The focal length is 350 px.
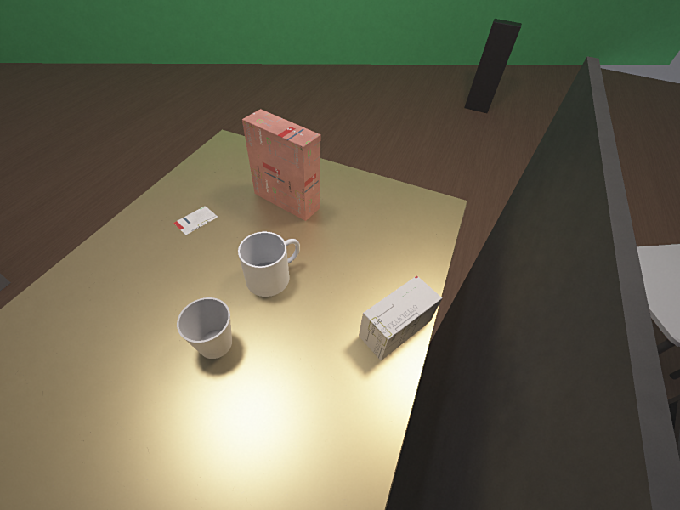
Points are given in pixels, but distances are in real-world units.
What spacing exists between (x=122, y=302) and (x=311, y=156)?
0.473 metres

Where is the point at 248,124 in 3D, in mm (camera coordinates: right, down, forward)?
(-195, -278, 749)

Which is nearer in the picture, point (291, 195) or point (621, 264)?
point (621, 264)

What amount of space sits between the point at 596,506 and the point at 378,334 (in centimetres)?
36.9

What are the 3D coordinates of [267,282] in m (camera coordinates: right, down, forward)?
(-0.139, 0.053, 0.673)

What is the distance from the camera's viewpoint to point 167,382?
1.930 feet

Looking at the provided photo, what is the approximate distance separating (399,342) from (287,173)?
43.0 centimetres

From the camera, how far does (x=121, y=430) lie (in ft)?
1.767

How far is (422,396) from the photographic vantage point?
1.205m

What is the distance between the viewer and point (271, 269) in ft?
2.128

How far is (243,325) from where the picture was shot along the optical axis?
665 millimetres

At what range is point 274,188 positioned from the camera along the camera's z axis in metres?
0.842

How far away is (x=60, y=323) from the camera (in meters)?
0.647

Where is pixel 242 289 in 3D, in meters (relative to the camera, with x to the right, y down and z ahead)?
(-0.199, 0.070, 0.716)

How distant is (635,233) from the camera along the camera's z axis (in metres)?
2.213

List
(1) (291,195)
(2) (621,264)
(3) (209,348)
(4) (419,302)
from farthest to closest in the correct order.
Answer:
(1) (291,195) → (4) (419,302) → (3) (209,348) → (2) (621,264)

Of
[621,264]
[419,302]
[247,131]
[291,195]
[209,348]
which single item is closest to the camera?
[621,264]

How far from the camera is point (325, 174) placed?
3.199ft

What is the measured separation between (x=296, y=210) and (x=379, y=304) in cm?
35.2

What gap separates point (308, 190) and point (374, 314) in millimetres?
341

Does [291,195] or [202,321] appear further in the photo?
[291,195]

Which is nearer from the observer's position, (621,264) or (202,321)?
(621,264)

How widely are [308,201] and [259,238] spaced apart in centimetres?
17.1
